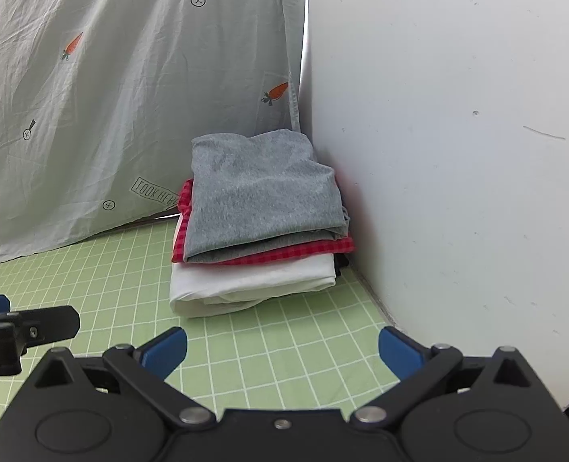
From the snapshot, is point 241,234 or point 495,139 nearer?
point 495,139

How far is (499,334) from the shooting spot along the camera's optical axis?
0.203m

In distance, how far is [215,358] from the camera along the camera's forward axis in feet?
1.163

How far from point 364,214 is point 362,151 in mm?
94

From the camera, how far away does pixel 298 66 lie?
0.543 metres

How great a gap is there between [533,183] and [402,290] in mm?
238

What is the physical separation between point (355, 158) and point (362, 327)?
24.9cm

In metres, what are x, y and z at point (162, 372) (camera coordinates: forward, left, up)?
(0.095, 0.045, -0.051)

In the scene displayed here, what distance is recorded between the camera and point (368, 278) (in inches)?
18.04

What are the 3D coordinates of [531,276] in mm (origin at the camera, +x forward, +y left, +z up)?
(168, -187, -30)

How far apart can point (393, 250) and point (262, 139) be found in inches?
11.60

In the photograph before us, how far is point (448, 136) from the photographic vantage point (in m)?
0.244

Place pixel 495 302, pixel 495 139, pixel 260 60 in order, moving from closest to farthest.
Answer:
pixel 495 139, pixel 495 302, pixel 260 60

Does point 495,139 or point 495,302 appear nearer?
point 495,139

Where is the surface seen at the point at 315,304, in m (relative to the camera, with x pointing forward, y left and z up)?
(0.435, -0.046, -0.109)

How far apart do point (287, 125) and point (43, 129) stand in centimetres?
56.3

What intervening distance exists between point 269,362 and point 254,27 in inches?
22.70

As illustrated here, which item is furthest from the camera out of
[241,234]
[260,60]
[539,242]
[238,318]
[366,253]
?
[260,60]

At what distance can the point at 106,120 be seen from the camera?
522mm

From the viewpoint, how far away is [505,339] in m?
0.195

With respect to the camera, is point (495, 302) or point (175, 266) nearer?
point (495, 302)

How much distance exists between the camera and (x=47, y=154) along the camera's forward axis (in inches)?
20.16

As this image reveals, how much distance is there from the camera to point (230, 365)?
34.6 cm
